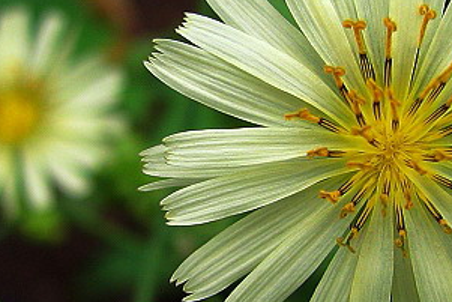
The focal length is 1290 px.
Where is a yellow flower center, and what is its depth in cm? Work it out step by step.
Location: (397, 137)
Edges: (349, 248), (427, 8)
Size in the image = √((427 − 349)² + (248 − 8)²) = 252 px
Real size ≈ 1.4 cm
Depth = focal length × real size / size in the image = 1290 × 1.4 / 252 = 7.2 cm
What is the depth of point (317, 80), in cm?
6.7
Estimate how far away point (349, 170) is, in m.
0.068
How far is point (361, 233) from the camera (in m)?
0.068
